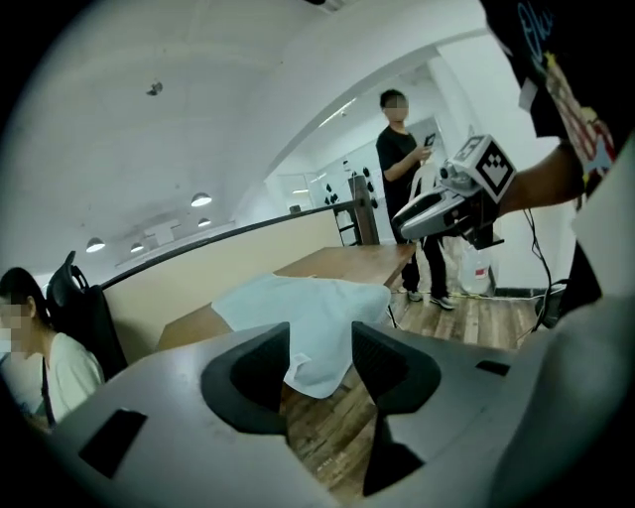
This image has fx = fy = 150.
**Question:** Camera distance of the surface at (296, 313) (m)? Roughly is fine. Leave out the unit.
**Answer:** 0.35

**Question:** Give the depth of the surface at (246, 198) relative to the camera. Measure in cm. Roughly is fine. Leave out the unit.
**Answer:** 396

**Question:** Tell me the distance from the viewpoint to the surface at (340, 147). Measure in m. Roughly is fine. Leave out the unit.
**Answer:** 3.13

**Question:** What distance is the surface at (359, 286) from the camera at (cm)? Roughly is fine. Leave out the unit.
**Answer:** 39

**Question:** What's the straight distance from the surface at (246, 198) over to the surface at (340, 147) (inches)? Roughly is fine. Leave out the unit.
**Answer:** 115

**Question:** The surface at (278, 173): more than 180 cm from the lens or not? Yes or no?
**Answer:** yes

